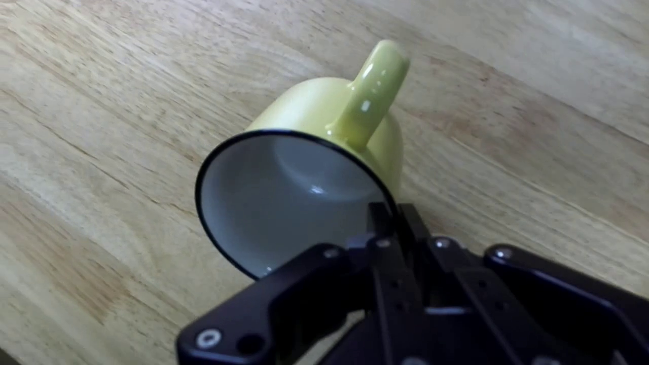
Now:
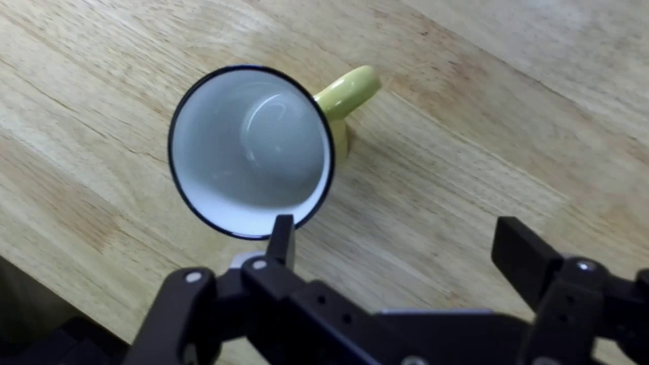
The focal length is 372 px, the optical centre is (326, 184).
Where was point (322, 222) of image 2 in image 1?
hidden
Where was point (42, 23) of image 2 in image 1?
[74, 68]
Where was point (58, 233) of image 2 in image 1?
[52, 300]
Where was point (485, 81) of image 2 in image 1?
[554, 126]
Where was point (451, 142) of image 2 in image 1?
[520, 191]
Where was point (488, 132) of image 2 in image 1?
[561, 179]
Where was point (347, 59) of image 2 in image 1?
[402, 104]
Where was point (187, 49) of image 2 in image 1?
[229, 94]
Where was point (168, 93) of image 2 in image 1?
[203, 138]
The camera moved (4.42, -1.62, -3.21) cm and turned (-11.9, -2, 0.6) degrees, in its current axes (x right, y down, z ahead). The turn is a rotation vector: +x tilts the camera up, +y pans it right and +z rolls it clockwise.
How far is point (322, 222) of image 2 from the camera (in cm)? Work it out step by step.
Match in image 1: hidden, so can't triangulate
Depth by eye ≈ 29.4 cm
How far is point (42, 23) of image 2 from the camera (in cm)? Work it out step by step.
Match in image 1: (74, 68)
Lens distortion: small
Corrected for the turn = (74, 68) rotated by (11.9, 2, -0.6) degrees = (69, -17)
Parallax in y = -17 - 23 = -40 px
Pixels from centre = -17 - 184 = -201 px
Depth = (focal length * move down - pixels from centre * move ahead) / parallax = (372 * (-1.62) - (-201) * (-3.21)) / (-40) = (-602.64 - 645.21) / (-40) = -1247.85 / (-40) = 31.2 cm
